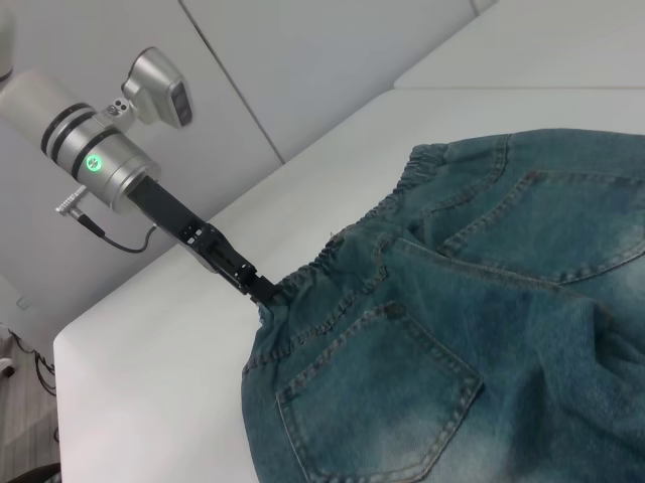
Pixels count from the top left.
Farther one, the point at (230, 428) or the point at (215, 299)? -> point at (215, 299)
I'd like the distance from the camera to the point at (368, 264). Report lengths in millimetres. Just the number. -> 523
Estimate depth: the point at (622, 317). Report lengths in millimetres. Just the number. -> 340
Estimate the distance that separates the point at (230, 428) and the point at (333, 178). Report lengths in millimetres. Just the number. -> 378
What's the distance to the point at (320, 362) from the camera position? Report lengths in millimetres. Just the number. -> 451
